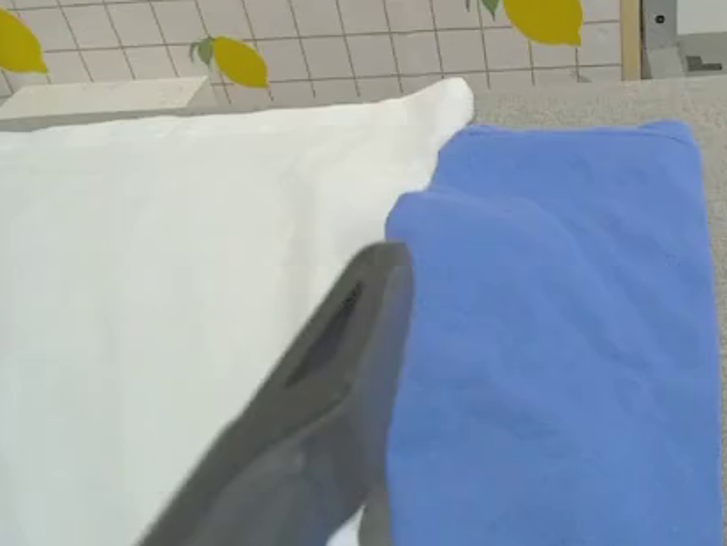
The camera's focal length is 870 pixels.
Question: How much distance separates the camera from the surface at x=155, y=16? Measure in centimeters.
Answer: Roughly 97.7 cm from the viewpoint.

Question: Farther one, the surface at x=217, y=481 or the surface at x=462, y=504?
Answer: I think the surface at x=462, y=504.

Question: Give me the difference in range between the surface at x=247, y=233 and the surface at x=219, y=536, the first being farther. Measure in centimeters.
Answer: Depth difference is 26.5 cm.

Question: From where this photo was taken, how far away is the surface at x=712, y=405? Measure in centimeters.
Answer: Approximately 22.7 cm.

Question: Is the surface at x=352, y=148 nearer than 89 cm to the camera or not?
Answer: Yes

